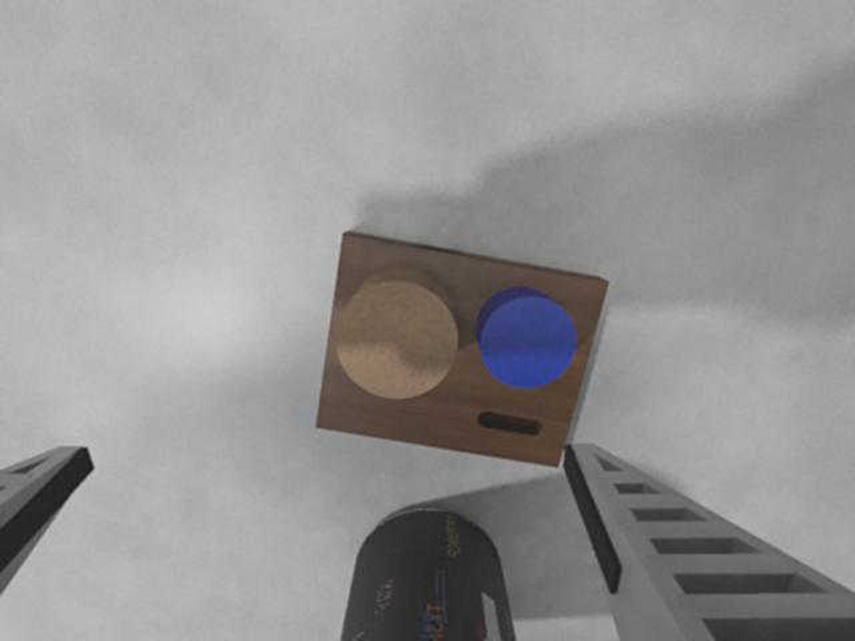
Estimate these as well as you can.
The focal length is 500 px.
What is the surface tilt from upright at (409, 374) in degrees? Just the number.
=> 90
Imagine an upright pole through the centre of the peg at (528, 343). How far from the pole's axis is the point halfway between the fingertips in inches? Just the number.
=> 2.2
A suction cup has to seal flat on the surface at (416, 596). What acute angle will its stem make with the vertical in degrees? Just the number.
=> 90
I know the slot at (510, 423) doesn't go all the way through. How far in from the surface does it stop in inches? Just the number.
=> 0.4
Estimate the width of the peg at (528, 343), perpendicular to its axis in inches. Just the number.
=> 1.3
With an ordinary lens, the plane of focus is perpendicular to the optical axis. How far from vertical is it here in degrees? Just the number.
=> 76
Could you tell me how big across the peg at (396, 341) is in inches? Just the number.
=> 1.5
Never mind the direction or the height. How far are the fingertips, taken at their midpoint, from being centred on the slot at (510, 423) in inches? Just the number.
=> 2.5
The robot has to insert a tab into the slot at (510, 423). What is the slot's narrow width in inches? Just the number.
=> 0.3
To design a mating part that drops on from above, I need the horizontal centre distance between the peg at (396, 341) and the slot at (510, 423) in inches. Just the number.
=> 2.4
